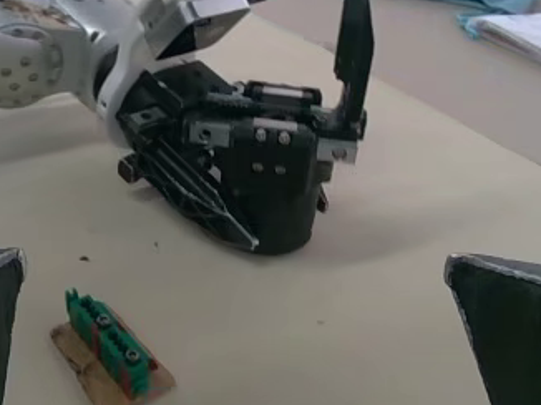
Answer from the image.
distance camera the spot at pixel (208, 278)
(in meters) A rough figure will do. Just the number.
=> 0.29
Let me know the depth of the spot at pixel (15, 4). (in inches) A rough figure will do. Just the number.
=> 13
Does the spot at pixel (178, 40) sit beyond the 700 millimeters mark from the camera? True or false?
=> false
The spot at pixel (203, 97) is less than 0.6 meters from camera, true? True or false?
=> true
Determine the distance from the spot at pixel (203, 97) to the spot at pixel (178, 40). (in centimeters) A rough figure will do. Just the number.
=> 3
